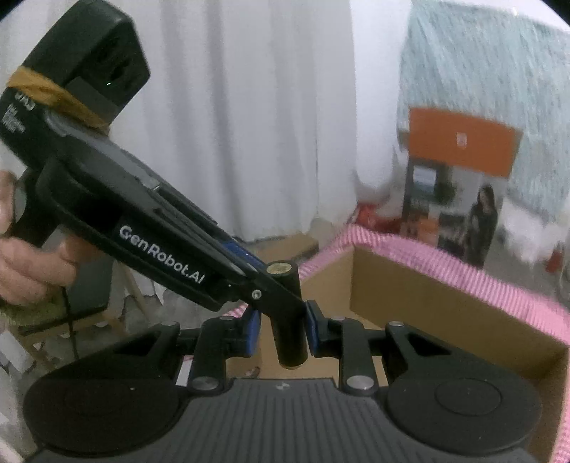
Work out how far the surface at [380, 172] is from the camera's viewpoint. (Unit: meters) 1.516 metres
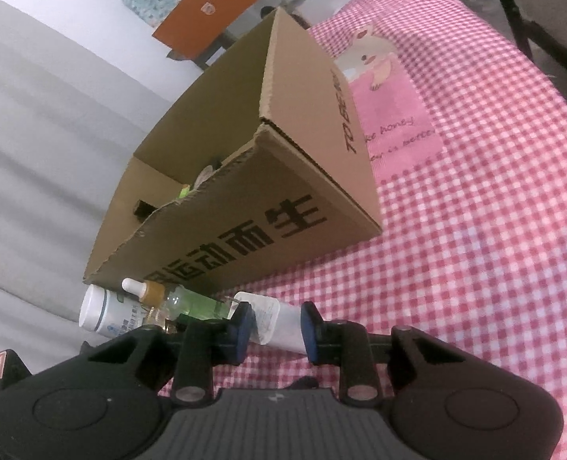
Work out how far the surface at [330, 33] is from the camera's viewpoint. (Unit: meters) 0.356 metres
